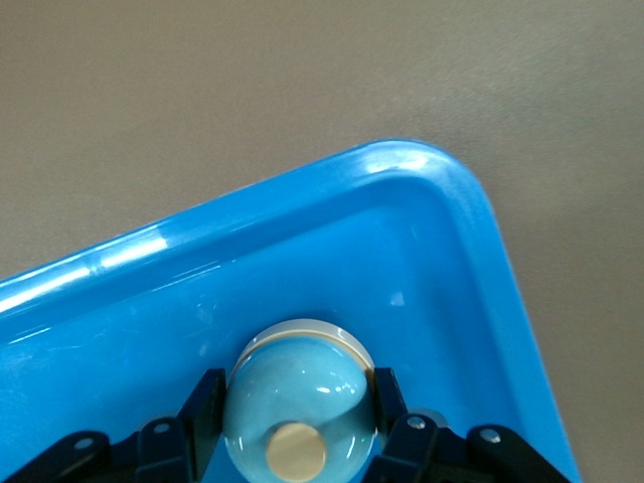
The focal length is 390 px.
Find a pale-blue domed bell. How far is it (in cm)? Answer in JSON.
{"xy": [300, 404], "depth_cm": 12.9}
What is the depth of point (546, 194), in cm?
17.2
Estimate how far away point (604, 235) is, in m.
0.173
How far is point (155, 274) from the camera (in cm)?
15.8
